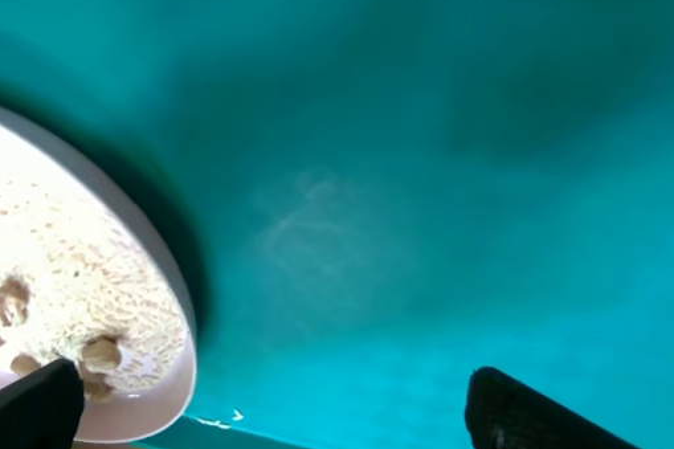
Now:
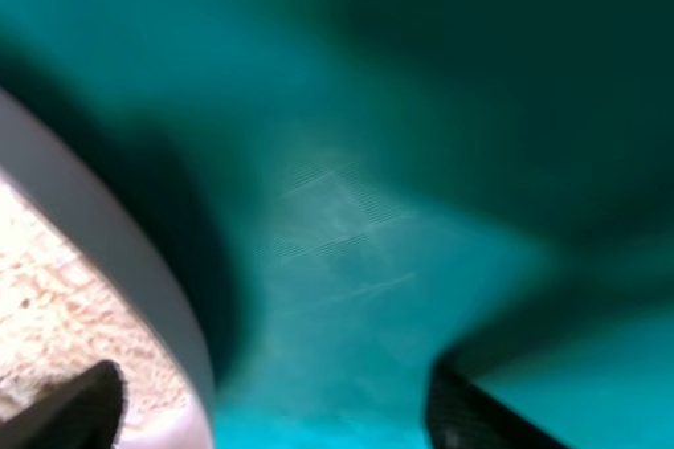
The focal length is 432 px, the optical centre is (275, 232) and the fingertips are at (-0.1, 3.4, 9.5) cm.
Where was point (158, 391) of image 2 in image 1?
[164, 335]
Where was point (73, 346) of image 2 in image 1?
[106, 303]
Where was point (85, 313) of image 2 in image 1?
[113, 277]
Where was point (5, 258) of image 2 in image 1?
[66, 243]
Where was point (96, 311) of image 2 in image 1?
[120, 275]
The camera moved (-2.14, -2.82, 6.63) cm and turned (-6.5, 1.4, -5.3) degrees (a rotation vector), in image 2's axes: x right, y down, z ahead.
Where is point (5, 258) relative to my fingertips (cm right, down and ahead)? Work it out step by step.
In image 1: (66, 243)
Lens distortion: small
Corrected for the turn = (66, 243) rotated by (6.5, -1.4, 5.3) degrees = (54, 174)
Disparity in y = 174 − 258 = -84 px
Pixels from centre = 174 − 232 = -58 px
Depth = (focal length × move down − pixels from centre × move ahead) / disparity = (432 × (-2.82) − (-58) × 6.63) / (-84) = (-1218.24 − (-384.54)) / (-84) = -833.7 / (-84) = 9.9 cm
Right of the camera = (x − centre x) × depth / focal length = (5 − 275) × 9.9 / 432 = -6.2 cm
Down from the camera = (y − centre y) × depth / focal length = (258 − 232) × 9.9 / 432 = 0.6 cm
Offset = (right, down, depth) − fingertips = (-6.2, 0.6, 9.9) − (-0.1, 3.4, 9.5) = (-6.1, -2.8, 0.4) cm
Between the fingers? no
